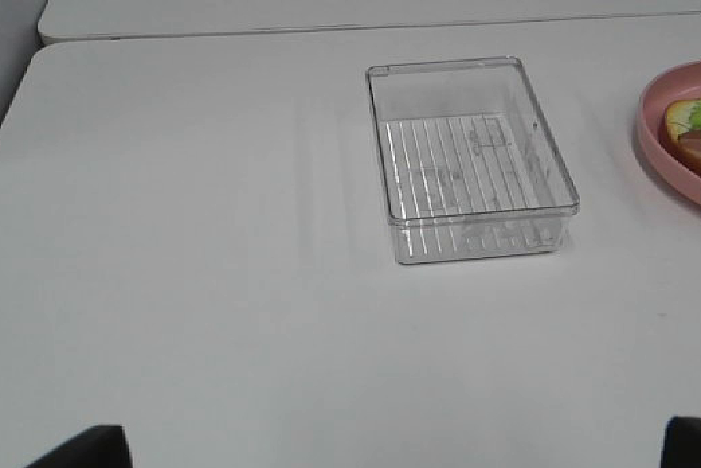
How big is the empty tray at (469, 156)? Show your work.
Actual size: about 14.3 cm
Edge pixels: (381, 171), (557, 145)
Apparent size = sqrt((557 - 381)^2 + (171 - 145)^2) = 178 px
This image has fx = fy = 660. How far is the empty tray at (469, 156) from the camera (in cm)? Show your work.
Depth = focal length * actual size / apparent size = 660 * 14.3 / 178 = 53.0 cm
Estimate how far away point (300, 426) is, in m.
0.397
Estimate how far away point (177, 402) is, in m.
0.407
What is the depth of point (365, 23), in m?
0.698
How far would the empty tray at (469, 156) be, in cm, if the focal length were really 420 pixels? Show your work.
Depth = focal length * actual size / apparent size = 420 * 14.3 / 178 = 33.7 cm
